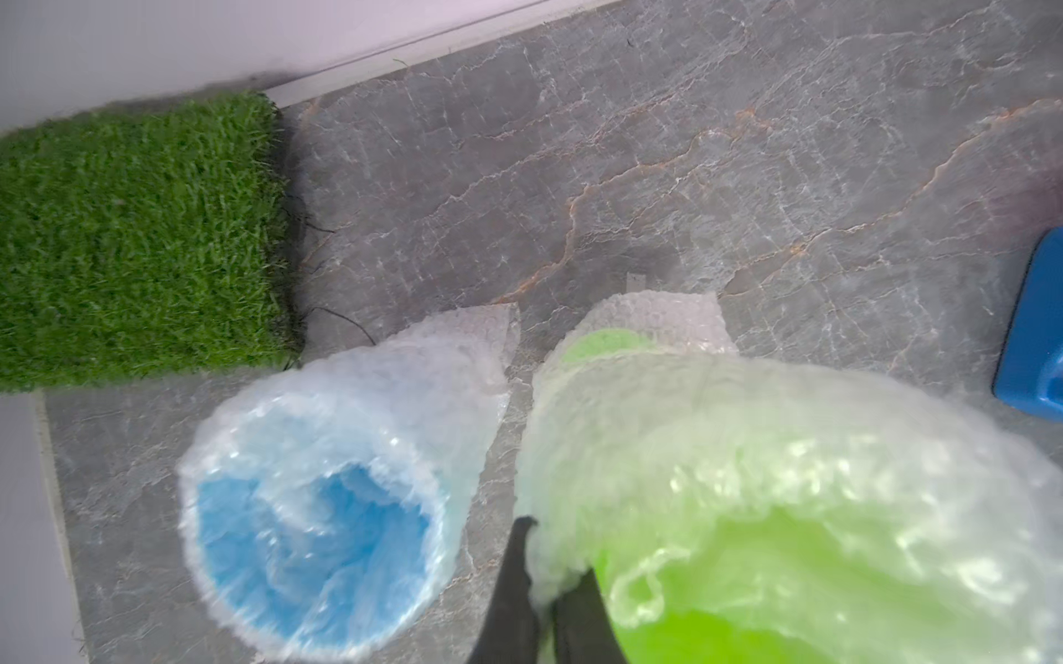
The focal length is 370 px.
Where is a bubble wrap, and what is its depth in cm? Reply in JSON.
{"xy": [330, 468], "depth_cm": 14.0}
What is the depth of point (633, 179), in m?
0.28
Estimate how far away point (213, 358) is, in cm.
28.6
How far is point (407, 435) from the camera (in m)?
0.12
